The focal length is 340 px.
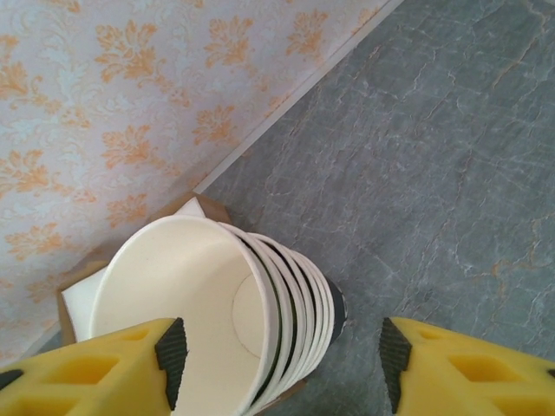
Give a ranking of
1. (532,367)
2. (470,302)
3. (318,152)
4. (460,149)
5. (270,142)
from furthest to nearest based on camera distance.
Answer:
1. (270,142)
2. (318,152)
3. (460,149)
4. (470,302)
5. (532,367)

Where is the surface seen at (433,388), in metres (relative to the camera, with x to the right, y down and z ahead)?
(0.029, 0.035, 0.064)

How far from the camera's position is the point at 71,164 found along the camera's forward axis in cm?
31.5

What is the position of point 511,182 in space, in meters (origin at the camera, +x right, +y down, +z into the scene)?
(0.196, -0.019, 0.287)

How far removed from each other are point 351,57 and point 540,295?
29.0 cm

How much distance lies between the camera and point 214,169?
42.0cm

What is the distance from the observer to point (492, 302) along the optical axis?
27.0cm

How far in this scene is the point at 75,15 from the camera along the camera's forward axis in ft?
0.771

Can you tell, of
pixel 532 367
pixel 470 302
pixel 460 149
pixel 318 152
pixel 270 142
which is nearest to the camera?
pixel 532 367

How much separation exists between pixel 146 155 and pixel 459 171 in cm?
30.9

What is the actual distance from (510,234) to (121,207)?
391mm

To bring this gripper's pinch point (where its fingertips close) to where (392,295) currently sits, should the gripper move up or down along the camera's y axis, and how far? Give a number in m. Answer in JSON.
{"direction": "down", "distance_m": 0.045}

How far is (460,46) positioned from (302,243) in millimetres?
252

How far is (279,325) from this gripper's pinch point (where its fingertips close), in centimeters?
4.4

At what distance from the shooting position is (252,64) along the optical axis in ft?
1.162

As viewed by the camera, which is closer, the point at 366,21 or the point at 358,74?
the point at 358,74

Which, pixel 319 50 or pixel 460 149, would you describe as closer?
pixel 460 149

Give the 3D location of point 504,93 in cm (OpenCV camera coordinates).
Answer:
(20.4, -10.3, 30.7)

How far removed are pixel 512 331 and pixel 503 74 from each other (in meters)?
0.227

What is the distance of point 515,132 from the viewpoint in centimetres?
29.5

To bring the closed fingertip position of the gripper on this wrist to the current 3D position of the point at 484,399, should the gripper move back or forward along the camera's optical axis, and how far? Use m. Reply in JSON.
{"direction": "back", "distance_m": 0.038}

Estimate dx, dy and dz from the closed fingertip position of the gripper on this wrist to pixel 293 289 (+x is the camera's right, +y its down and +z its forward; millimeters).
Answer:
(5, 3, 61)

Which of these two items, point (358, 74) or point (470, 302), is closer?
point (470, 302)

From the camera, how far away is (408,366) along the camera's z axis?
7.5cm

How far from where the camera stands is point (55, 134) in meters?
0.287

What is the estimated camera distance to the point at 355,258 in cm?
32.0

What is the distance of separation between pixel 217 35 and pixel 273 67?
0.082m
